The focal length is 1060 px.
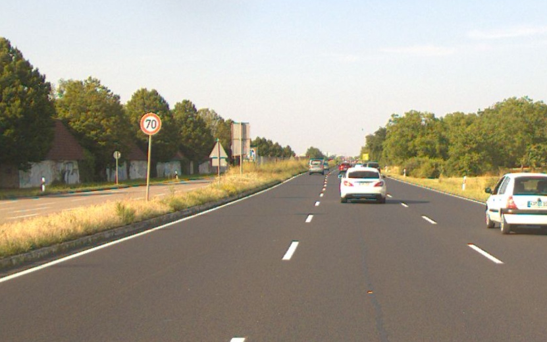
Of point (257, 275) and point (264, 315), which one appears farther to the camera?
point (257, 275)

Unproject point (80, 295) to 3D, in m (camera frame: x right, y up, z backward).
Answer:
(-2.25, -1.40, -12.79)

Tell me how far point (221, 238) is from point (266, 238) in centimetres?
96

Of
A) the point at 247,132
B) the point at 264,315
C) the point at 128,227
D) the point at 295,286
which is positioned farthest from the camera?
the point at 247,132

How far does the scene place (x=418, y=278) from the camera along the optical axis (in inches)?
577

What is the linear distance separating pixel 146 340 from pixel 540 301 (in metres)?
4.93

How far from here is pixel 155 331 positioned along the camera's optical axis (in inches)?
391

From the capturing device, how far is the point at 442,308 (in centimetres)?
1153

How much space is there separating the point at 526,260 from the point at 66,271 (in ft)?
24.4

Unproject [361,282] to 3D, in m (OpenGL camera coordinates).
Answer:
(1.17, -1.42, -14.22)

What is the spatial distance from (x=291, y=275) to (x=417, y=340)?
574 cm

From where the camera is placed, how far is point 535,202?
23662 millimetres

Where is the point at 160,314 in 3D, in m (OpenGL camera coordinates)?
(-1.15, -1.41, -11.09)

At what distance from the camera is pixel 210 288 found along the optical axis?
44.8 feet

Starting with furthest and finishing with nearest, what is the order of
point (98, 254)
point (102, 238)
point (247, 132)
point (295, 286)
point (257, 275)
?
1. point (247, 132)
2. point (102, 238)
3. point (98, 254)
4. point (257, 275)
5. point (295, 286)

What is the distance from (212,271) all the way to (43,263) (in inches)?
114

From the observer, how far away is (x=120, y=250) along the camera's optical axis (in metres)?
19.3

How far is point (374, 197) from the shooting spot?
4259 centimetres

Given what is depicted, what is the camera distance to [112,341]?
953 centimetres

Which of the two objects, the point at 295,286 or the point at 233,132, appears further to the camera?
the point at 233,132

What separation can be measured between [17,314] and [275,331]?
2996mm

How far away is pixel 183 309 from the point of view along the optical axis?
38.3ft

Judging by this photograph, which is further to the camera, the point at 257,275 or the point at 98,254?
the point at 98,254
